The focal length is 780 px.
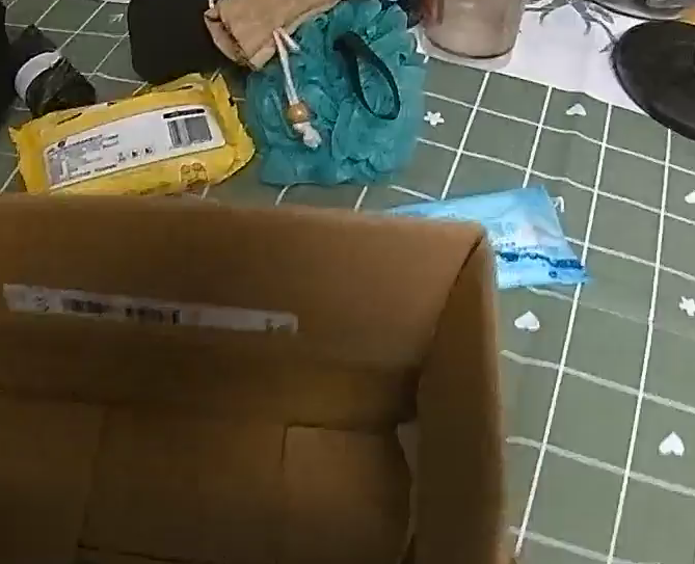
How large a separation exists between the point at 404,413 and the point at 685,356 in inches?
6.99

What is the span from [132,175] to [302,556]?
0.244 m

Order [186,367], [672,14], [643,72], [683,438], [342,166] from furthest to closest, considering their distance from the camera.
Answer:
[672,14]
[643,72]
[342,166]
[683,438]
[186,367]

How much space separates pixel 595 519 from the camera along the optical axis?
1.169 feet

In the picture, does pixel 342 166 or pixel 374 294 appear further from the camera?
pixel 342 166

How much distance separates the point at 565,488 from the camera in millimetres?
366

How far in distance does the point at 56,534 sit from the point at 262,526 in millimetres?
102

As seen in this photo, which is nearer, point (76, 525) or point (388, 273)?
point (388, 273)

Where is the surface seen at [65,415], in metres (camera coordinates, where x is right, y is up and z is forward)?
(-0.145, -0.066, 0.379)

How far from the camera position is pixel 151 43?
0.488m

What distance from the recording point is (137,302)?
0.297m

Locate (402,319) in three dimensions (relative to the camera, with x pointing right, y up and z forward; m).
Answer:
(0.020, -0.014, 0.289)

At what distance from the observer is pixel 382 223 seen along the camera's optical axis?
256 millimetres

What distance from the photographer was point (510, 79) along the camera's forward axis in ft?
1.808

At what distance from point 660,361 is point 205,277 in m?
0.263

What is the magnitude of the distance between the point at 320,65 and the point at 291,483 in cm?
22.2

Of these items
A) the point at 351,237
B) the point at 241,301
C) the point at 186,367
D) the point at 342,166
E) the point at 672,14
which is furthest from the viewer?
the point at 672,14

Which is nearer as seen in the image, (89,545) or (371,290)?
(371,290)

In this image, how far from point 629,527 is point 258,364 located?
0.198 metres

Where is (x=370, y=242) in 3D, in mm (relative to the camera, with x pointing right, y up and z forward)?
(8, 13, 262)

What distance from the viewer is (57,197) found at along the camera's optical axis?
0.867ft

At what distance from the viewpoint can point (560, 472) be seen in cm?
37.1

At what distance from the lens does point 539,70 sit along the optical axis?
1.836 feet
